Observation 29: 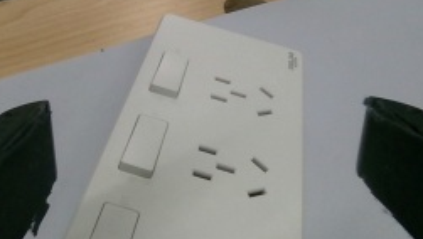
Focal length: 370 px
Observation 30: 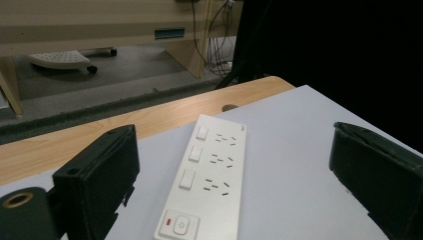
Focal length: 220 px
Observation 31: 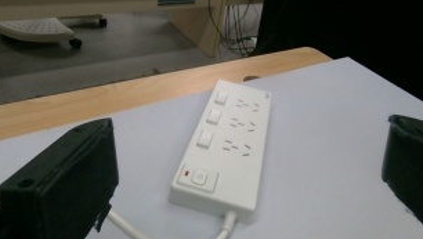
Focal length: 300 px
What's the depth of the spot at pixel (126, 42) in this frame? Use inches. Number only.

73.7

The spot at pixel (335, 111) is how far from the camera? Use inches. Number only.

19.0

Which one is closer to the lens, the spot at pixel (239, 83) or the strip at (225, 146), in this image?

strip at (225, 146)

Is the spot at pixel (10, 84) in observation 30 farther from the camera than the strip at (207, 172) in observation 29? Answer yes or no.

yes

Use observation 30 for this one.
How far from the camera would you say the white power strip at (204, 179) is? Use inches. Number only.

10.9

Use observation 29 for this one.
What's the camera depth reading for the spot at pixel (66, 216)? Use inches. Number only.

6.0

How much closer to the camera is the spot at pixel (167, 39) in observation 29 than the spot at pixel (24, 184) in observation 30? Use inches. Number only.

2.4

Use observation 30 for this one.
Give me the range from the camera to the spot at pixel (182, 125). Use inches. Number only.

15.0

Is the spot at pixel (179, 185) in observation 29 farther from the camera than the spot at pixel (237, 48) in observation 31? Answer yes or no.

no

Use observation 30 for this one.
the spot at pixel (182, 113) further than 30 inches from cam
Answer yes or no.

no

